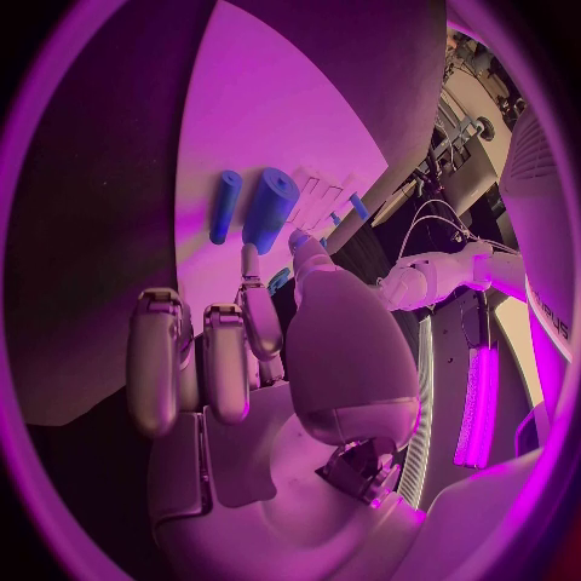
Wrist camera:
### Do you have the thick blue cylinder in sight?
yes

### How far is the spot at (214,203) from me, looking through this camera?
109 millimeters

